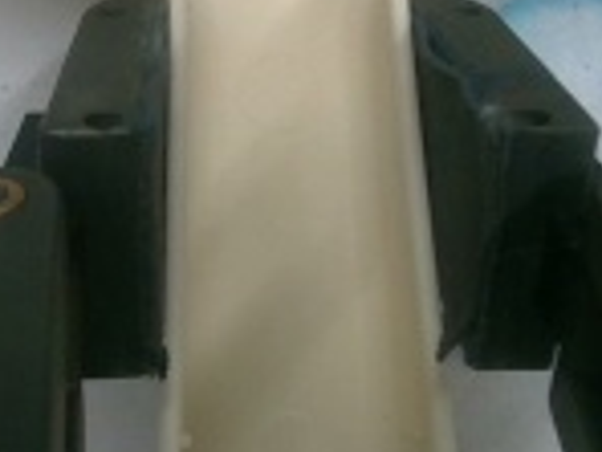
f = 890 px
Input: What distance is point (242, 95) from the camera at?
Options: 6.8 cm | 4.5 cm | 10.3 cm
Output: 10.3 cm
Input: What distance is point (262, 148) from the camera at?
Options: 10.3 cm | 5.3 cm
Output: 10.3 cm
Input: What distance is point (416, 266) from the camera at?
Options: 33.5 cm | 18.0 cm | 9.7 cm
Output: 9.7 cm
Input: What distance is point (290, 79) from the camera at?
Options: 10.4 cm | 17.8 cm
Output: 10.4 cm
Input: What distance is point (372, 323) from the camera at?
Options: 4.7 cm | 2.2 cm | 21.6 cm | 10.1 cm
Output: 10.1 cm
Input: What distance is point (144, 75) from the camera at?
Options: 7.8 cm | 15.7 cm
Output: 7.8 cm
